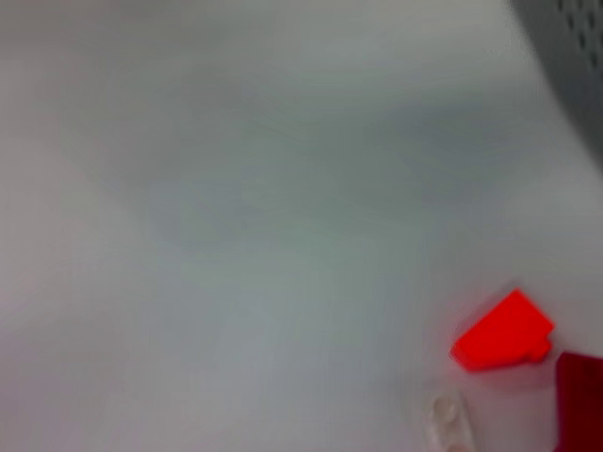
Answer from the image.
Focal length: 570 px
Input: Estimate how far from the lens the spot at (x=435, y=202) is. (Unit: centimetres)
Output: 25.4 cm
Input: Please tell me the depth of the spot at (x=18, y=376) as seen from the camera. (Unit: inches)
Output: 9.3 in
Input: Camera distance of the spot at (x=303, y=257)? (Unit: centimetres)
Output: 24.8 cm
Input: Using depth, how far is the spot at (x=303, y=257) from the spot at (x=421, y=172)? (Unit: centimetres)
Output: 6.7 cm
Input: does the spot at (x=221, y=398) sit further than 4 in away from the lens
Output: Yes
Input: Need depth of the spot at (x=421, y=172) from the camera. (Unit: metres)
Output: 0.261 m
